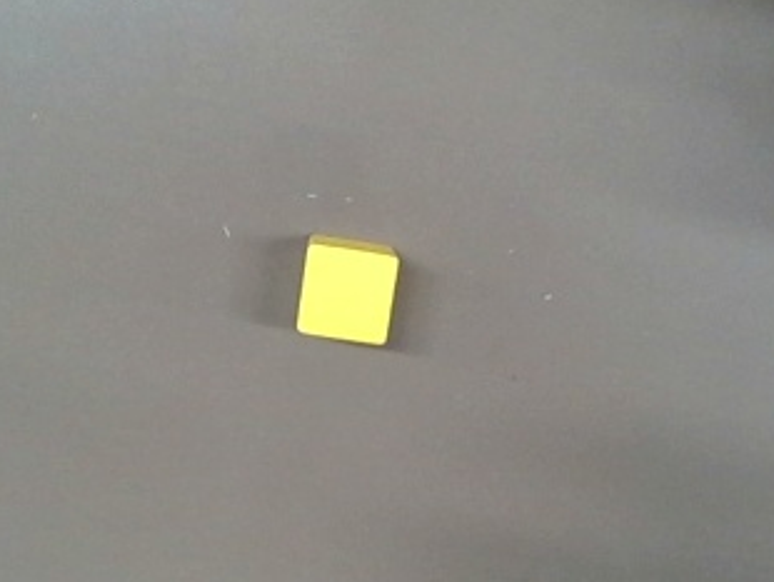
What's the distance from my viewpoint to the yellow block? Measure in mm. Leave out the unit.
519
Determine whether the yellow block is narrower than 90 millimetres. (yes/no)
Yes.
